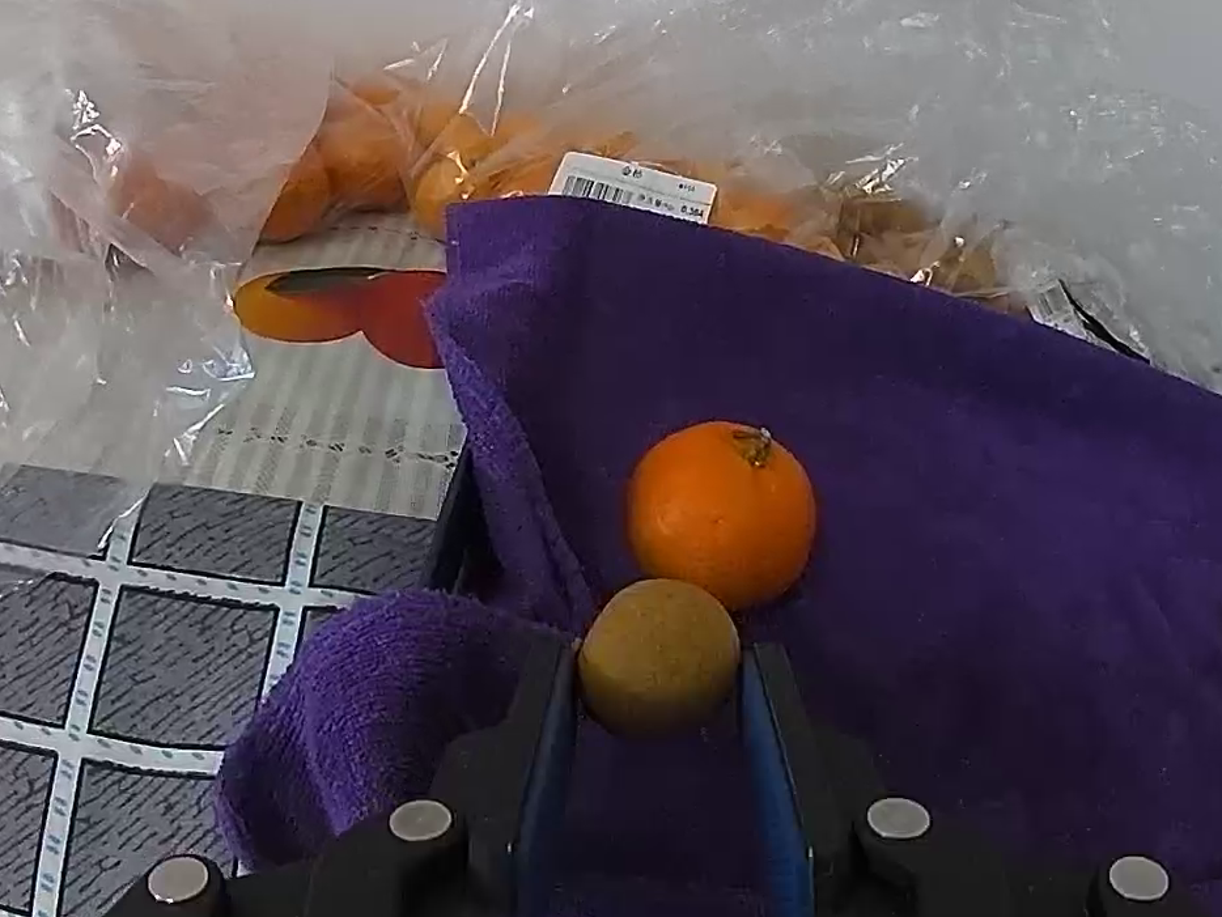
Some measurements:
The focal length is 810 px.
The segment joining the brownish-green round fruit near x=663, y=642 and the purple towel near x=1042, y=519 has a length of 16.8 centimeters.
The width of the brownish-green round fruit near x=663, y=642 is 2.3 centimeters.
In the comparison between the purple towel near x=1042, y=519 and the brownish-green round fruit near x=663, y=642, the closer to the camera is the brownish-green round fruit.
